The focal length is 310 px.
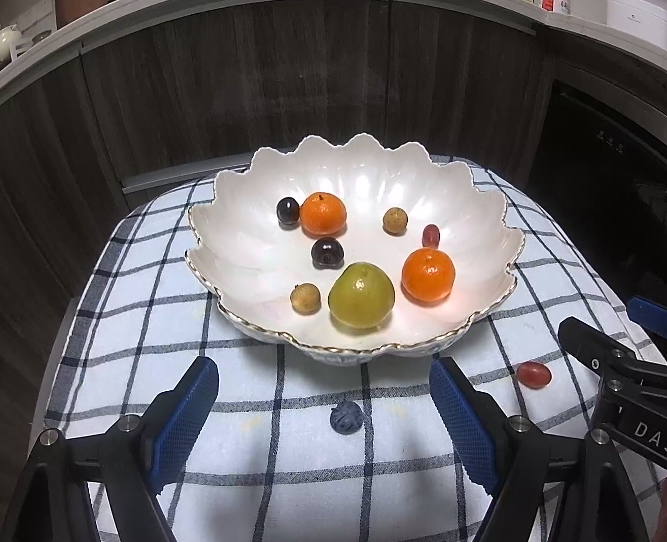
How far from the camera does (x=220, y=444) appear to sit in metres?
0.174

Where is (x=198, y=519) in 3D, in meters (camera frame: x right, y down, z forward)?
(-0.082, 0.154, 0.134)

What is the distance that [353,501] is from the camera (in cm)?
15.0

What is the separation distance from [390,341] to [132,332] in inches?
8.70

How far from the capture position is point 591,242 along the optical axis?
0.509m

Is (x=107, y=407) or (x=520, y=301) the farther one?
(x=520, y=301)

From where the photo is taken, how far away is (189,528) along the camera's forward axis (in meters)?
0.128

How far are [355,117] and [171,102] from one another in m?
0.364

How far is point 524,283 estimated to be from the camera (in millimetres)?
271

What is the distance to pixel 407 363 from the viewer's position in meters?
0.222

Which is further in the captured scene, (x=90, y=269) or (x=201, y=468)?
(x=90, y=269)

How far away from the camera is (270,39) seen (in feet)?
1.412

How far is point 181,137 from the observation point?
0.530 meters

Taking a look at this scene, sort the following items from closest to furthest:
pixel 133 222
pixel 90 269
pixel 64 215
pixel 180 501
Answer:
pixel 180 501 → pixel 133 222 → pixel 64 215 → pixel 90 269

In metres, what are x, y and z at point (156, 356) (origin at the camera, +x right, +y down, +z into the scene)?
(-0.143, 0.069, 0.218)

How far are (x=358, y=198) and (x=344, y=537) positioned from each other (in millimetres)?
326

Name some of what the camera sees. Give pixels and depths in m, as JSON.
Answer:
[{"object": "bowl", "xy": [245, 216], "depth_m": 0.303}, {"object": "green fruit", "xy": [360, 295], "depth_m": 0.209}, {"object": "blueberry", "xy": [346, 417], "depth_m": 0.178}, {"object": "checked cloth", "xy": [236, 444], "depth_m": 0.176}]

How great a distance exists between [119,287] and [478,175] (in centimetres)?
48.9
